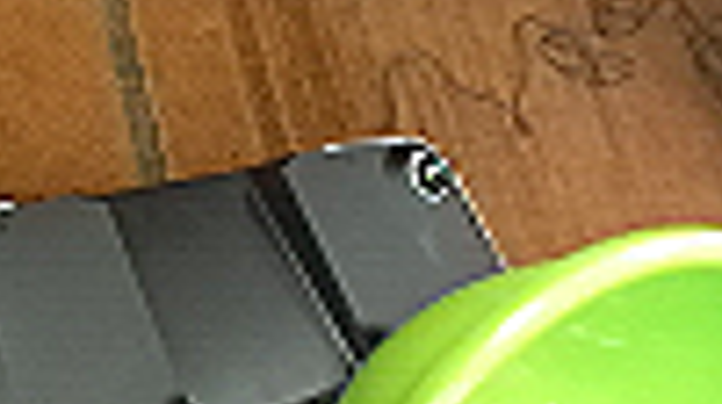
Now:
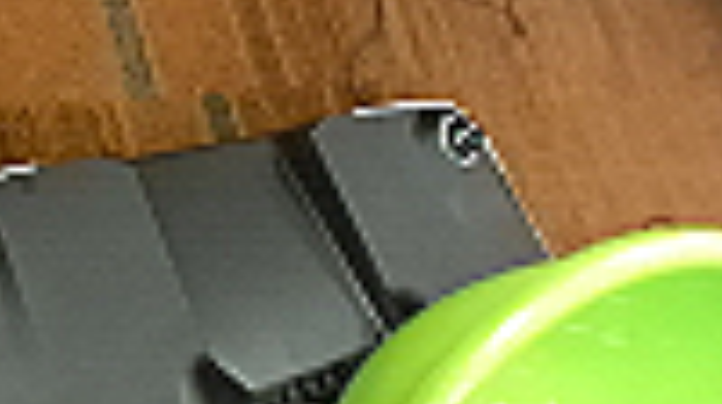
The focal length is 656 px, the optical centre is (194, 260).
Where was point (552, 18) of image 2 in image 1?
[555, 113]
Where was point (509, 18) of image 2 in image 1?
[514, 114]
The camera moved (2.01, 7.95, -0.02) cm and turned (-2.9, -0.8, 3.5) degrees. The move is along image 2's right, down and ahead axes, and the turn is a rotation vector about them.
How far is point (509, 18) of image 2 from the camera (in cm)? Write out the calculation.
Same point in image 1: (514, 114)
Lens distortion: small
Without the rotation = (514, 114) rotated by (2.9, 0.8, -3.5) degrees = (519, 58)
Parallax in y = 58 - 18 = 40 px
Pixels from centre = 58 - 260 = -202 px
Depth = (focal length * move down - pixels from centre * move ahead) / parallax = (656 * 7.95 - (-202) * (-0.02)) / 40 = (5215.2 - 4.04) / 40 = 5211.16 / 40 = 130.3 cm
